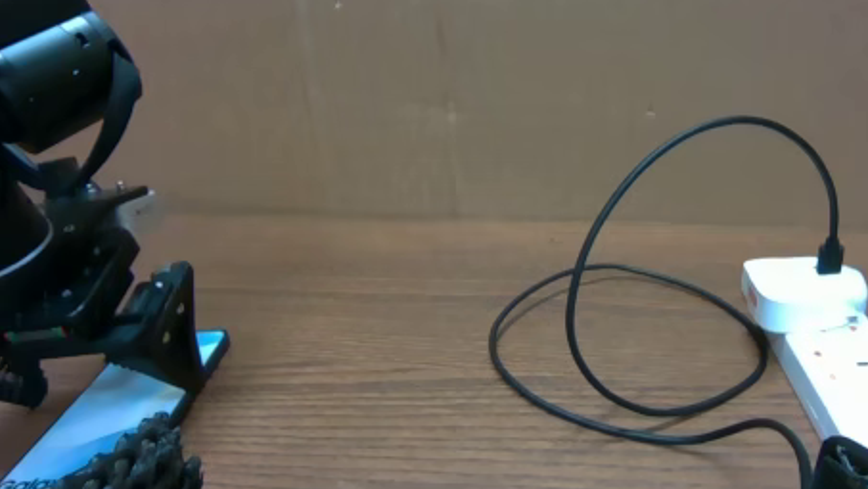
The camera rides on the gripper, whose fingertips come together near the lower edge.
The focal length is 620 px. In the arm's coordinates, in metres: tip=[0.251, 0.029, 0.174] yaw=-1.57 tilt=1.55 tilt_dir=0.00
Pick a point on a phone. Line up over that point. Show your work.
Phone: at (123, 397)
Spot straight below the gripper: below the picture
Error right in the picture ≈ -0.255 m
Error up in the picture ≈ 0.236 m
Picture right, in the arm's axes = (cos(yaw), sin(yaw)) = (cos(-1.57), sin(-1.57)) = (0.001, -1.000)
Picture up, in the arm's axes = (-sin(yaw), cos(yaw)) = (1.000, 0.001)
Move = error right * picture right + error up * picture up = -0.255 * (0.001, -1.000) + 0.236 * (1.000, 0.001) = (0.236, 0.255) m
Goal = tip + move = (0.251, 0.029) + (0.236, 0.255) = (0.487, 0.284) m
Length of the move = sqrt(0.236^2 + 0.255^2) = 0.347 m
Lined up already (within 0.02 m)? 0.347 >= 0.02, so no
